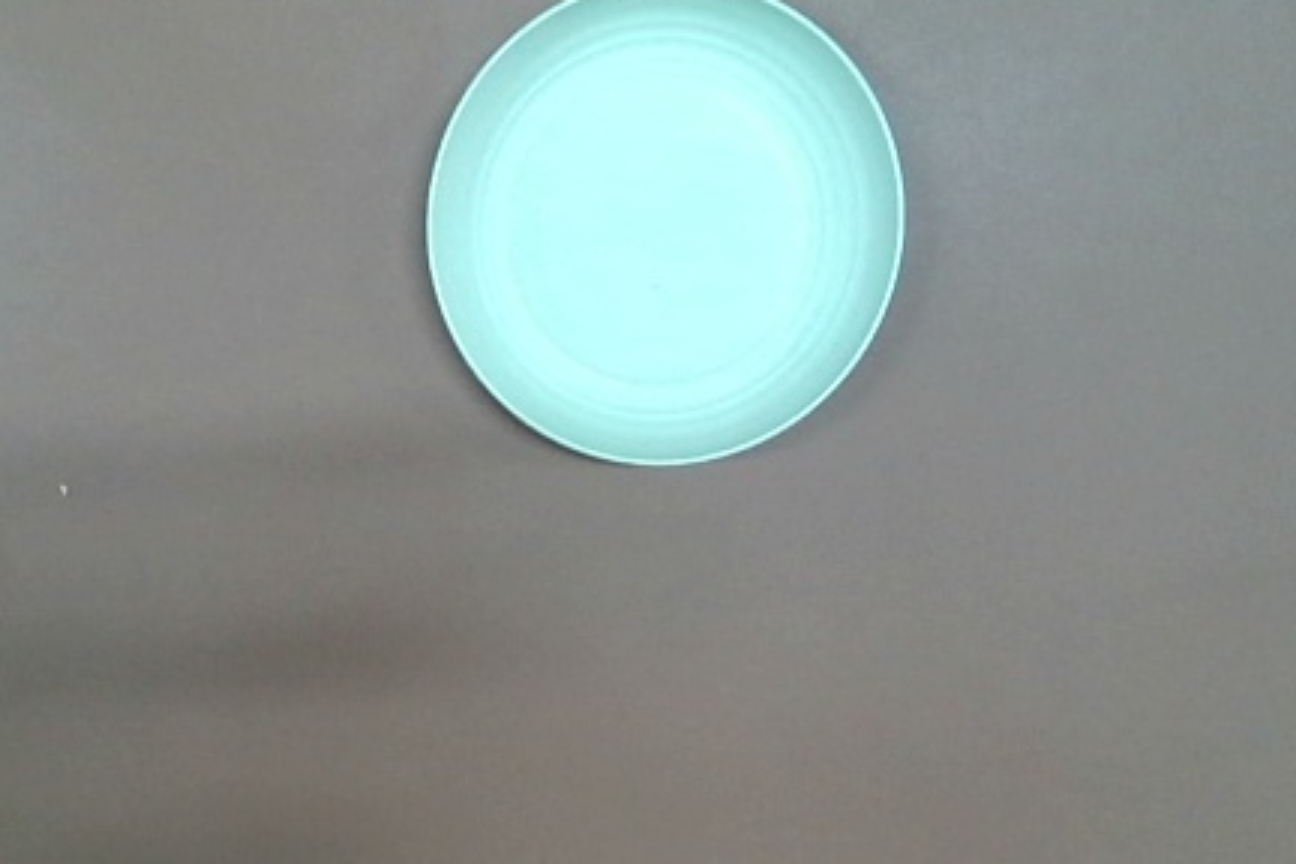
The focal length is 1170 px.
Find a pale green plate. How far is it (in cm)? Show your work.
Location: (667, 211)
Edge pixels: (427, 220), (901, 220)
Apparent span = 901 - 427 = 474 px
Real span: about 22.1 cm
Distance = focal length * real span / apparent span = 1170 * 22.1 / 474 = 54.6 cm
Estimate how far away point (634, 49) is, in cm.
53.9
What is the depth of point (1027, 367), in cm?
57.0
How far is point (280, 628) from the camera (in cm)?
61.8
